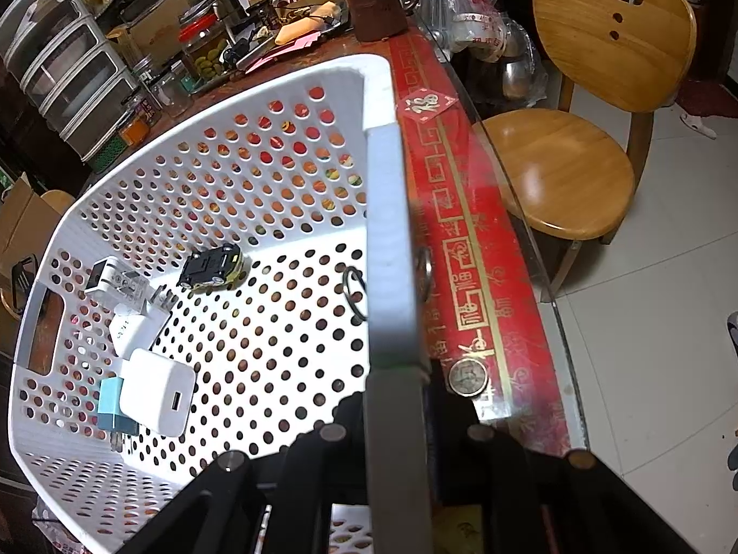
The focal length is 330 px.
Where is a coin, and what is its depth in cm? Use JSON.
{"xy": [468, 375], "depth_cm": 17.7}
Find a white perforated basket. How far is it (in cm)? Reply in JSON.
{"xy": [276, 170], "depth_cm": 18.2}
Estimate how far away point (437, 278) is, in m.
0.208
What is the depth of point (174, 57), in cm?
48.5
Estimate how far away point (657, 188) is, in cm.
105.9
